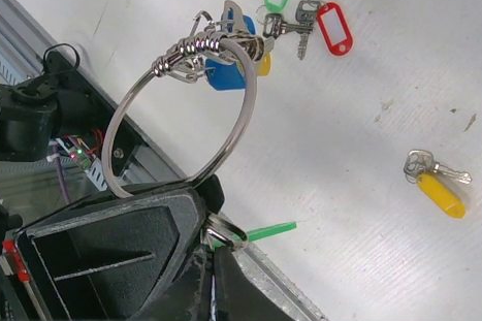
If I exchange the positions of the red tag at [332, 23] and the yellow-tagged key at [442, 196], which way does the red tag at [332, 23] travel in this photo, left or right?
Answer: Right.
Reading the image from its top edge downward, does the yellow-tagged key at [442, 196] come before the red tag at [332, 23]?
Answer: No.
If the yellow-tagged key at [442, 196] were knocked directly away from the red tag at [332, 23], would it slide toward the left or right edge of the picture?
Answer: Right.
